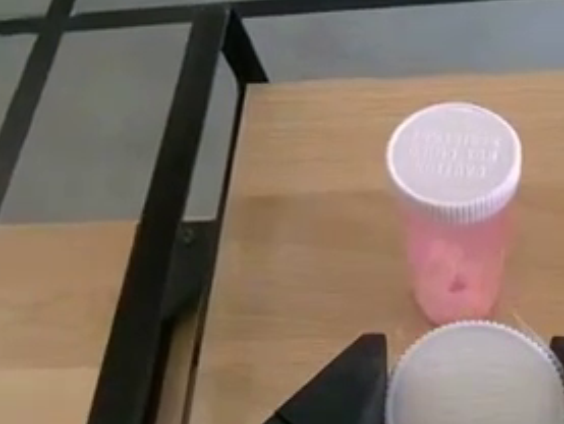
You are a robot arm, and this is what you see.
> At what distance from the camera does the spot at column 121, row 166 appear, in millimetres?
Roughly 1618 millimetres from the viewpoint.
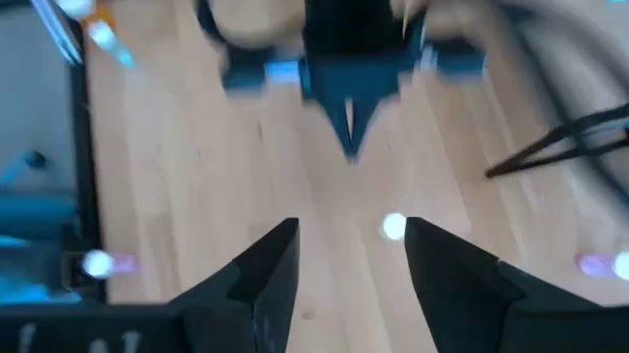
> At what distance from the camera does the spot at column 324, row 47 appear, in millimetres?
Roughly 215 millimetres from the viewpoint.
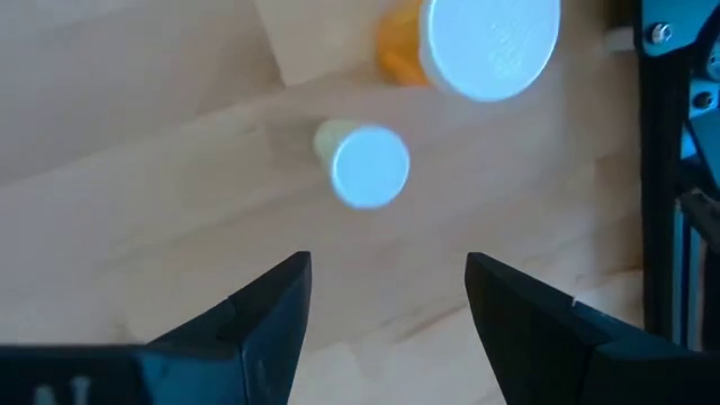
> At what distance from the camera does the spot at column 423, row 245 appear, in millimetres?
Roughly 210 millimetres from the viewpoint.
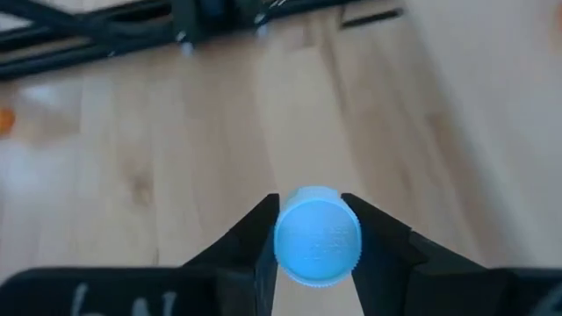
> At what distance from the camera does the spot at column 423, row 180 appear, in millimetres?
Roughly 311 millimetres from the viewpoint.
